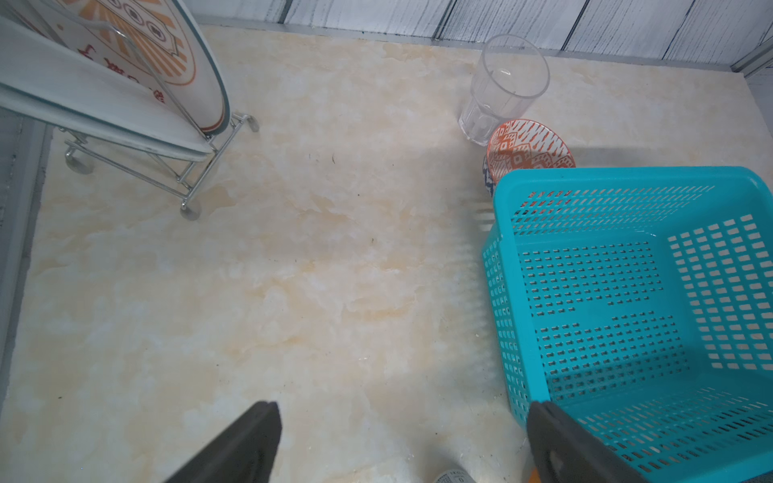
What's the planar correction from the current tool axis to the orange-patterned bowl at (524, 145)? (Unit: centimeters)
right: 16.2 cm, up: 4.8 cm
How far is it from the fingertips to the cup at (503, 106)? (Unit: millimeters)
319 mm
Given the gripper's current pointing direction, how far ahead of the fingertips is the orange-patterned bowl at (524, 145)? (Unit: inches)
11.5 in
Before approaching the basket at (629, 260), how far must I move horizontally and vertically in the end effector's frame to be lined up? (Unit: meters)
right: 0.320 m, down: 0.087 m
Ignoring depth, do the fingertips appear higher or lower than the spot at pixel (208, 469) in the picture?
higher
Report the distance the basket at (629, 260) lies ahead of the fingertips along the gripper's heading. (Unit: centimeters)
26.2 cm
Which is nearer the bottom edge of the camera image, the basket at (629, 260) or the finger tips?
the finger tips
